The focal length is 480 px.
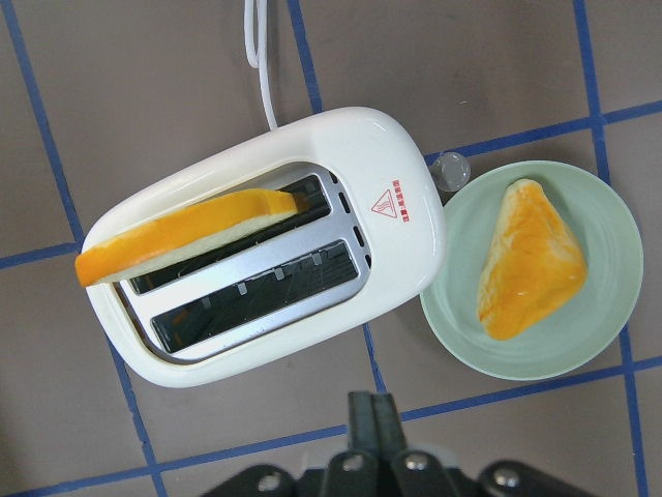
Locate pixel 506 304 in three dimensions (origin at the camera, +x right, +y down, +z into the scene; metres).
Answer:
(0.148, 0.048, 0.411)

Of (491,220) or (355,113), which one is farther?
(491,220)

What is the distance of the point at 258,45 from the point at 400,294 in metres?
0.254

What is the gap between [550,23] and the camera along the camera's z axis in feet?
1.348

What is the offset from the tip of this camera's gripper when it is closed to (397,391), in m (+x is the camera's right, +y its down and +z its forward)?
(0.051, 0.083, 0.312)

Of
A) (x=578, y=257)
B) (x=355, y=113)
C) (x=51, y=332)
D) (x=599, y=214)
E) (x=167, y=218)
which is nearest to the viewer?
(x=167, y=218)

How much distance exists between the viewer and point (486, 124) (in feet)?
1.399

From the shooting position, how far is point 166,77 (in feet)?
1.386

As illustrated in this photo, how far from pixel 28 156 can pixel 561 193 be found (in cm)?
48.1

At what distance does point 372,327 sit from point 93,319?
270 millimetres

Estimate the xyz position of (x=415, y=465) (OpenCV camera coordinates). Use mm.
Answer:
(19, 50, 111)

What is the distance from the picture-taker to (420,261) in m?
0.285

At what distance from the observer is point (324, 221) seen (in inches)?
11.21

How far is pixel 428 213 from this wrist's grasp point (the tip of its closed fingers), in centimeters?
14.9

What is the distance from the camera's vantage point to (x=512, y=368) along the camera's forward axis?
0.449 meters

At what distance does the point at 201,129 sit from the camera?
430 millimetres

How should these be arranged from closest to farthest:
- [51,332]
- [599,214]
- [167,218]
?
[167,218] < [599,214] < [51,332]

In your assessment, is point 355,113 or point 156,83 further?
point 156,83

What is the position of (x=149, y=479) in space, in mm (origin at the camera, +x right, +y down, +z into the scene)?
(-189, 239, 495)

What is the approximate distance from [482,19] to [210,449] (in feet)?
1.571

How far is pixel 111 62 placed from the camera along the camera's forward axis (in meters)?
0.421

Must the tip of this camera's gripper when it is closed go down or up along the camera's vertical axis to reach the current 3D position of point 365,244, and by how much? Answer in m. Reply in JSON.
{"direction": "up", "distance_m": 0.060}

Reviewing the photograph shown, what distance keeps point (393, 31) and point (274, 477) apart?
0.394 metres

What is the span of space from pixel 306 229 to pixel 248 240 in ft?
0.122

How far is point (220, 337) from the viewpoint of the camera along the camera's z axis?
0.986ft

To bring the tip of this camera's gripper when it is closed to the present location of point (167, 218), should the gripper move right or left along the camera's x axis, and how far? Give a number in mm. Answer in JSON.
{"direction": "left", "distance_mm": 84}
